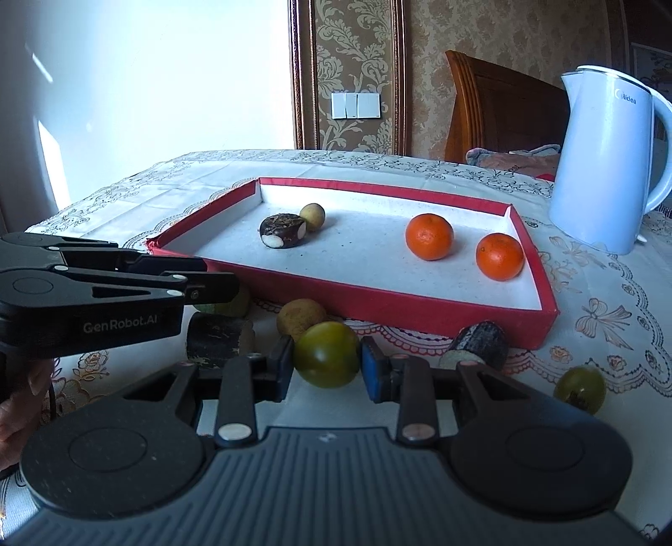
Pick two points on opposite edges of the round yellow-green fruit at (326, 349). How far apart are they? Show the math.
Physical span ≈ 2.8 cm
Edge pixels: (326, 321), (326, 387)
Span in pixels = 387 - 321 = 66 px
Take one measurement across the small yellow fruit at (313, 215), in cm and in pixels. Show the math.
Physical span ≈ 2.7 cm
Edge pixels: (307, 205), (320, 227)
Span in pixels = √((320 - 307)² + (227 - 205)²) = 26 px
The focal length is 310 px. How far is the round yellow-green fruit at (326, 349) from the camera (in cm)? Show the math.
Depth = focal length · physical span / span in pixels = 310 · 2.8 / 66 = 13.2 cm
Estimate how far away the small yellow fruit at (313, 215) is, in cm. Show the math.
Depth = focal length · physical span / span in pixels = 310 · 2.7 / 26 = 32.2 cm
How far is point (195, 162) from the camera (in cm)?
66.7
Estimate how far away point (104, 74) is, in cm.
69.9
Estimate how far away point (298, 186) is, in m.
0.376
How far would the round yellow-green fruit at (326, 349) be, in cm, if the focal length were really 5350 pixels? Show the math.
Depth = focal length · physical span / span in pixels = 5350 · 2.8 / 66 = 227.0 cm
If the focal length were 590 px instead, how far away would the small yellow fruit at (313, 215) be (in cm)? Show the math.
Depth = focal length · physical span / span in pixels = 590 · 2.7 / 26 = 61.3 cm
